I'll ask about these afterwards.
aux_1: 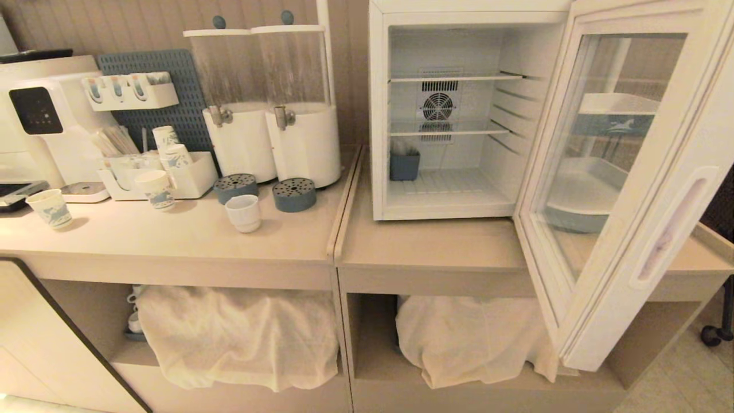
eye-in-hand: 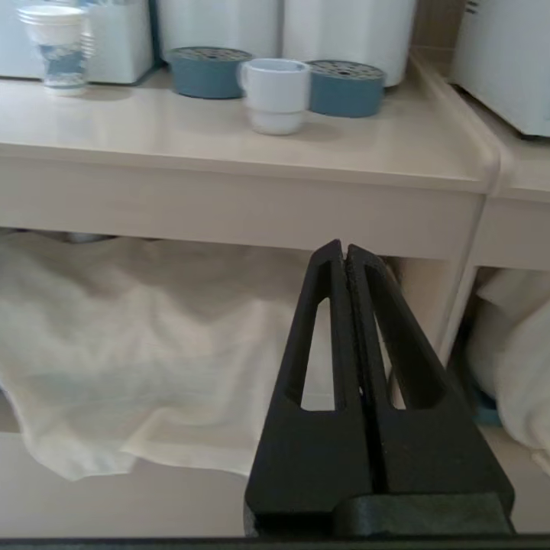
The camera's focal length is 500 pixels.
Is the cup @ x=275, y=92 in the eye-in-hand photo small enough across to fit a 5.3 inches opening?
yes
